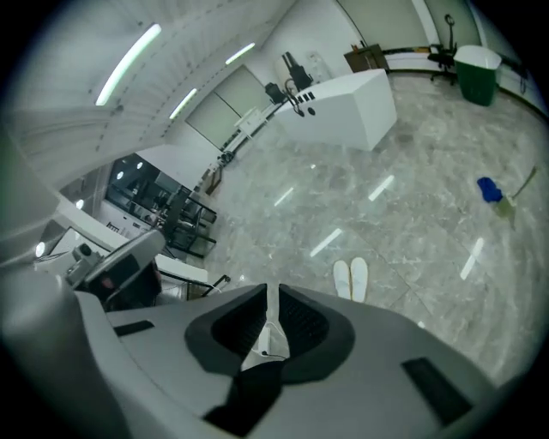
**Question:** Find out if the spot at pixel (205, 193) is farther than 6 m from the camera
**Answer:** nope

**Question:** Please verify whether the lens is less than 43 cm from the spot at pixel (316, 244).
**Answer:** nope

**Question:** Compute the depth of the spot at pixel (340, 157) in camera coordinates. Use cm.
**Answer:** 118.0 cm

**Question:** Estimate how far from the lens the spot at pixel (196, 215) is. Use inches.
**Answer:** 94.5 in

